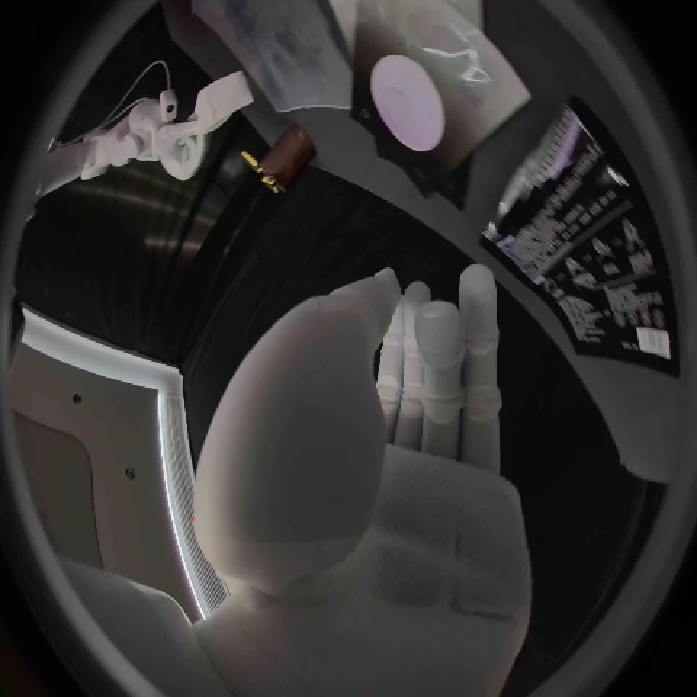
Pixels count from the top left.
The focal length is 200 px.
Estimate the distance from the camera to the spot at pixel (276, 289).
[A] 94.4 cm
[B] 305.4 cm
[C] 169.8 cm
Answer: A
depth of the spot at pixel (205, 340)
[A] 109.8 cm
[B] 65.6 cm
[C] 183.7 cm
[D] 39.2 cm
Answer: A
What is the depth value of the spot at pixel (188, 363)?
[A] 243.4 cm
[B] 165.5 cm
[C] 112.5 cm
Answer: C
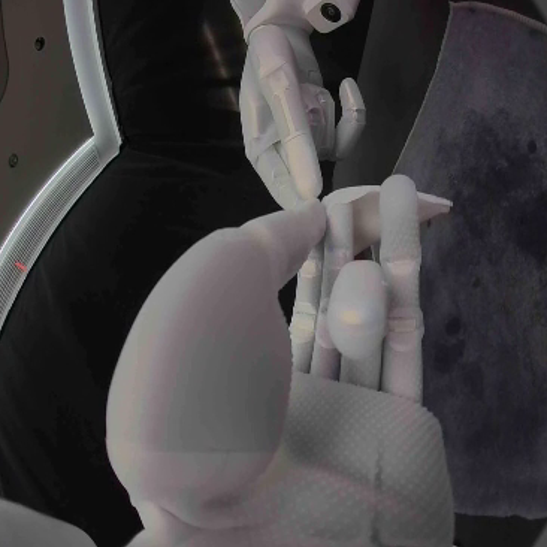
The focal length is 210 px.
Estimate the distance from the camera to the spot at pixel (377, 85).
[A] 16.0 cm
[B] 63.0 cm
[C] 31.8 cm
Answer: C
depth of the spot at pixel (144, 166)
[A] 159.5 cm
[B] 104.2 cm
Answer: B
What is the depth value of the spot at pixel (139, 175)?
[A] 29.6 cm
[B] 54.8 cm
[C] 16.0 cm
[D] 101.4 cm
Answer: D
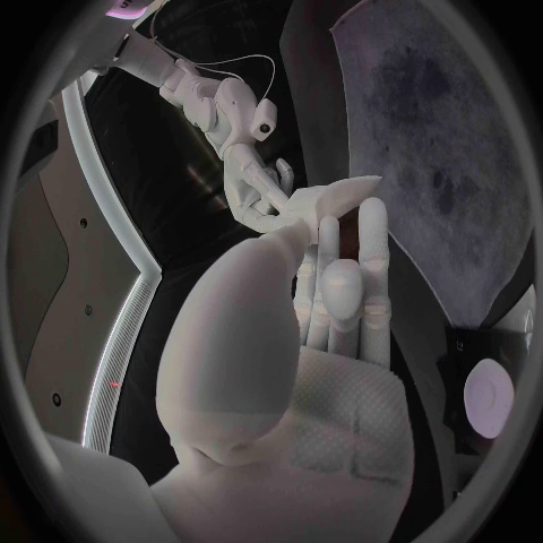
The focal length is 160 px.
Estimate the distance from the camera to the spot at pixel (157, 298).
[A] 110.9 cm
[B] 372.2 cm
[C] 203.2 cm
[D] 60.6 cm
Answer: A
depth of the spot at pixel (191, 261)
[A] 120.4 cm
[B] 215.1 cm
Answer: A
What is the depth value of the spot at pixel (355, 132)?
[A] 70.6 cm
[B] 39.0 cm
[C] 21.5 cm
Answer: C
